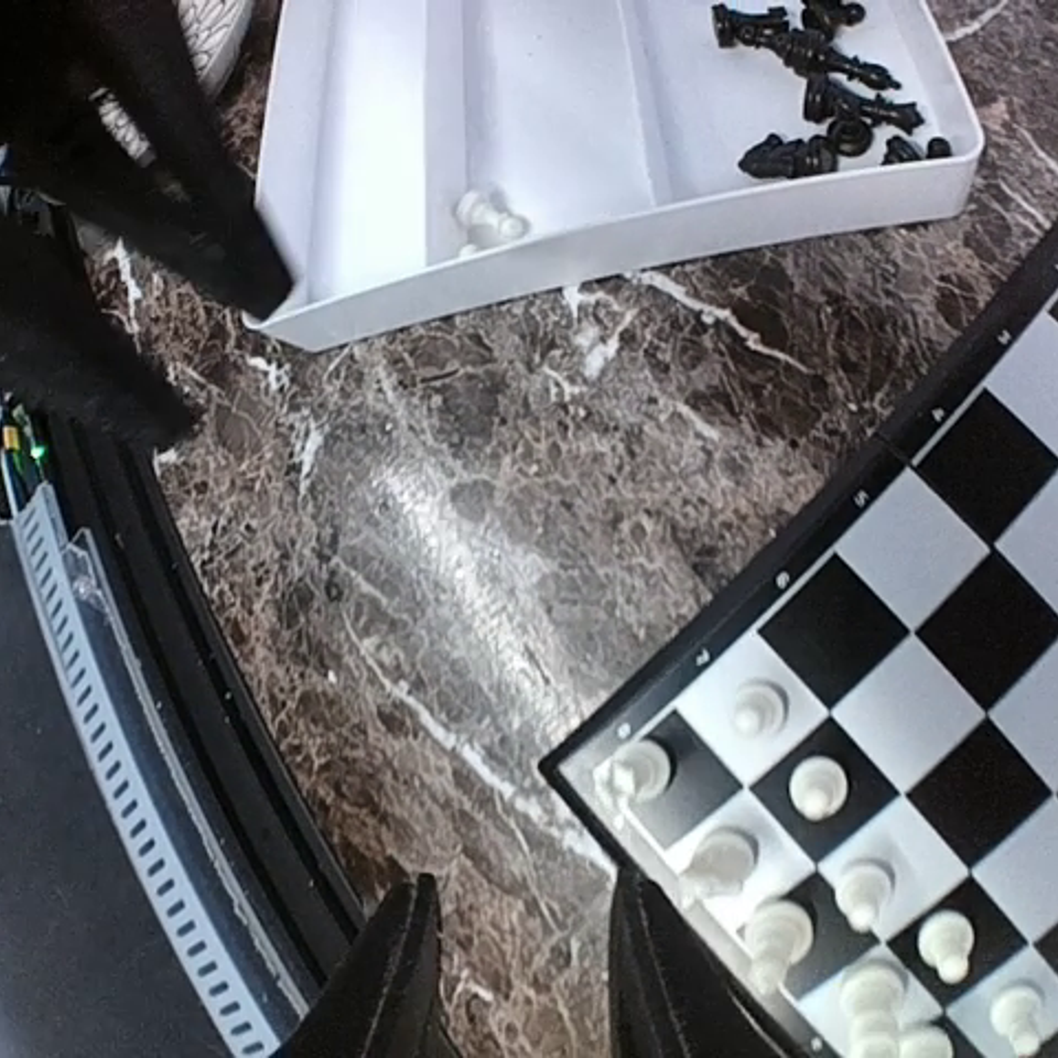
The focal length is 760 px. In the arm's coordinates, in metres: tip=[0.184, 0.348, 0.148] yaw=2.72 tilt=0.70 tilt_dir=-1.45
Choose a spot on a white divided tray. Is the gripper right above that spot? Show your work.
White divided tray: pixel (602, 115)
Where the gripper would land: (696, 767)
Offset right in the picture ≈ -0.026 m
Offset up in the picture ≈ 0.228 m
Picture right, in the arm's axes = (cos(yaw), sin(yaw)) = (cos(2.72), sin(2.72)) = (-0.912, 0.409)
Picture up, in the arm's axes = (-sin(yaw), cos(yaw)) = (-0.409, -0.912)
Move = offset right × picture right + offset up × picture up = -0.026 × (-0.912, 0.409) + 0.228 × (-0.409, -0.912) = (-0.070, -0.219) m
Goal = tip + move = (0.184, 0.348) + (-0.070, -0.219) = (0.114, 0.129) m
Distance to move = √((-0.070)² + (-0.219)²) = 0.230 m
Lined up (within 0.02 m)? 0.230 ≥ 0.02, so no
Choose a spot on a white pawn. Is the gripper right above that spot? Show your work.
White pawn: pixel (946, 935)
Where the gripper would land: (696, 767)
Offset right in the picture ≈ 0.074 m
Offset up in the picture ≈ -0.049 m
Picture right, in the arm's axes = (cos(yaw), sin(yaw)) = (cos(2.72), sin(2.72)) = (-0.912, 0.409)
Picture up, in the arm's axes = (-sin(yaw), cos(yaw)) = (-0.409, -0.912)
Move = offset right × picture right + offset up × picture up = 0.074 × (-0.912, 0.409) + (-0.049) × (-0.409, -0.912) = (-0.047, 0.075) m
Goal = tip + move = (0.184, 0.348) + (-0.047, 0.075) = (0.137, 0.423) m
Distance to move = √((-0.047)² + 0.075²) = 0.089 m
Lined up (within 0.02 m)? 0.089 ≥ 0.02, so no
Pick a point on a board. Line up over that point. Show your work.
Board: pixel (995, 622)
Where the gripper would land: (696, 767)
Offset right in the picture ≈ 0.085 m
Offset up in the picture ≈ 0.038 m
Picture right, in the arm's axes = (cos(yaw), sin(yaw)) = (cos(2.72), sin(2.72)) = (-0.912, 0.409)
Picture up, in the arm's axes = (-sin(yaw), cos(yaw)) = (-0.409, -0.912)
Move = offset right × picture right + offset up × picture up = 0.085 × (-0.912, 0.409) + 0.038 × (-0.409, -0.912) = (-0.093, 0.000) m
Goal = tip + move = (0.184, 0.348) + (-0.093, 0.000) = (0.091, 0.348) m
Distance to move = √((-0.093)² + 0.000²) = 0.093 m
Lined up to begin with (within 0.02 m)? 0.093 ≥ 0.02, so no
